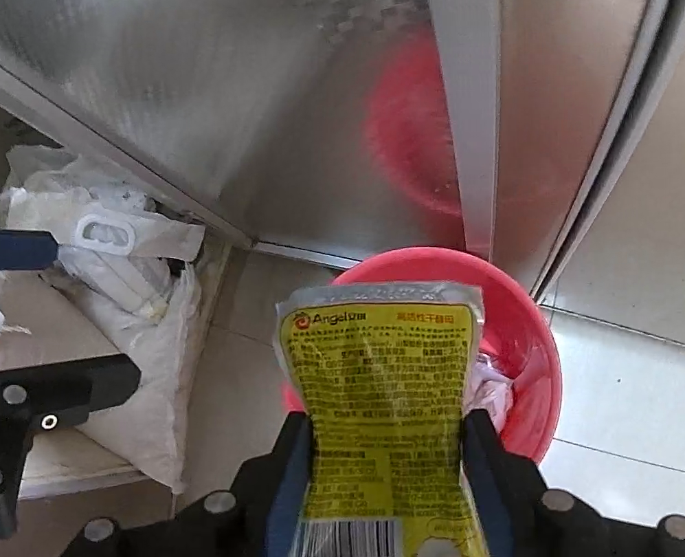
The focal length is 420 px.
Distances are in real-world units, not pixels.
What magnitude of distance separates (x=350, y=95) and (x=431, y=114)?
0.105 feet

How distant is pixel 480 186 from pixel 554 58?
0.300ft

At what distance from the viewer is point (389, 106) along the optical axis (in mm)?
154

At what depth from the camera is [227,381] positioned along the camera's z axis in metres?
0.554

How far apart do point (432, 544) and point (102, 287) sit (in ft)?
1.424

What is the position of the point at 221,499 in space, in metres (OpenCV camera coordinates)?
(-0.025, 0.042, 0.071)

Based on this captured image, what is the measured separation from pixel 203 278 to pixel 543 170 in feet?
1.472

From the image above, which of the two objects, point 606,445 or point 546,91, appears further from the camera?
point 606,445

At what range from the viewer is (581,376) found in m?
0.419

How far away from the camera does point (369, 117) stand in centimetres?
16.6

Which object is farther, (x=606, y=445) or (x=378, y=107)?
(x=606, y=445)

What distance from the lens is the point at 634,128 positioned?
105mm

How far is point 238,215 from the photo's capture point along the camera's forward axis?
0.416 m

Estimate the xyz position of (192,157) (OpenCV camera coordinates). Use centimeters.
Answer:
(-10.7, -8.7, 27.6)

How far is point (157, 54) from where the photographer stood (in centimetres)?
14.8

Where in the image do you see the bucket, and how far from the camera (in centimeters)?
(530, 340), 29.6 centimeters

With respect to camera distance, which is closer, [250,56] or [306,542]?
[306,542]

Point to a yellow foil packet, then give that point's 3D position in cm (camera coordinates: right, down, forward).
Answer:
[386, 395], at (1.1, 3.0, 10.5)

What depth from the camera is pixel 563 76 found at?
0.099m
